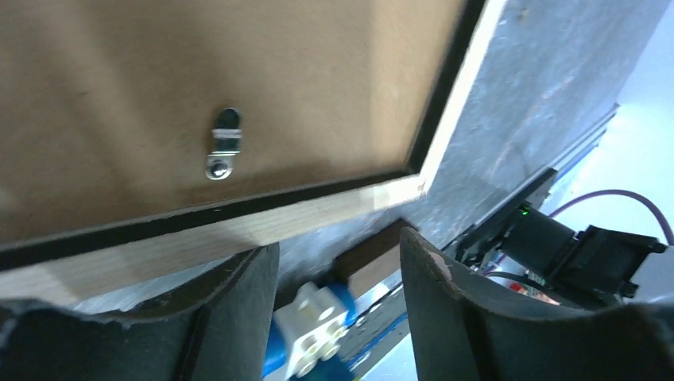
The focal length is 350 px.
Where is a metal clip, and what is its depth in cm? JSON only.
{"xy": [226, 128], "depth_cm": 11.0}
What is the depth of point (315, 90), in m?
0.126
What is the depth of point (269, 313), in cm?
12.4
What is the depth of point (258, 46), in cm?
10.3
